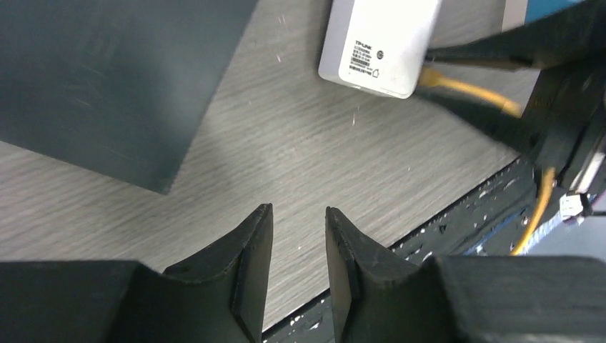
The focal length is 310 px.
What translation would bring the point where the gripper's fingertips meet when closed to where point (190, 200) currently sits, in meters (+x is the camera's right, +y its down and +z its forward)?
(-0.064, -0.002, 0.033)

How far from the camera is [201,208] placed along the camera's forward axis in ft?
0.61

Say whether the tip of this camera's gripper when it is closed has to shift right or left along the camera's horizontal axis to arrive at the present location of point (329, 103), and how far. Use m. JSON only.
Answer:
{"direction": "right", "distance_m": 0.021}

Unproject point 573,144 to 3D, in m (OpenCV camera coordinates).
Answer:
(0.122, -0.013, 0.137)

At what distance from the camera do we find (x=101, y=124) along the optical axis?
134 millimetres

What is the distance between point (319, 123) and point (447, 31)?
14.2 cm

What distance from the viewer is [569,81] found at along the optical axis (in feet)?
0.50

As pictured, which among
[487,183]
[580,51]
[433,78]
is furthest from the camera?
[487,183]

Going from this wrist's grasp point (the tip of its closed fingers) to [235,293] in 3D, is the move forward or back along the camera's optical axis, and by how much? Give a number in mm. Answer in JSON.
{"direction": "back", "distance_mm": 81}

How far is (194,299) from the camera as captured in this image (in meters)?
0.05

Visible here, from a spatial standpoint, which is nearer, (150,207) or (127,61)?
(127,61)

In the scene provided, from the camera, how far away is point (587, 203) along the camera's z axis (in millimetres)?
436

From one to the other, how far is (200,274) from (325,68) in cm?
15.9

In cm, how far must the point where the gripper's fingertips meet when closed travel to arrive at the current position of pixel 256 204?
6.0

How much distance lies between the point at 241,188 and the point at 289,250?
60mm

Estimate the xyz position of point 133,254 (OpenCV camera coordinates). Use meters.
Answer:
(-0.096, 0.046, 0.173)

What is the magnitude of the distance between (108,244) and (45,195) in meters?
0.04

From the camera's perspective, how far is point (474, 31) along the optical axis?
26.7cm

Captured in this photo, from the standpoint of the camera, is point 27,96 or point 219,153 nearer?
point 27,96

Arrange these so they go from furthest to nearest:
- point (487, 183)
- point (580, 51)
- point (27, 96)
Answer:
point (487, 183) → point (580, 51) → point (27, 96)

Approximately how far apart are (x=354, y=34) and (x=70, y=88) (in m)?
0.15

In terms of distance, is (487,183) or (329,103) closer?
(329,103)

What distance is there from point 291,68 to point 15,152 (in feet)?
0.48

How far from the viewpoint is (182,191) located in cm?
17.9

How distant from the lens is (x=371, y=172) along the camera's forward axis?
0.24 meters

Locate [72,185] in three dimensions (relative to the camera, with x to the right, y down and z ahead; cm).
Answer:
(-11.6, 0.6, 15.3)

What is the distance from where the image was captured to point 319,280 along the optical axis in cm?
24.0
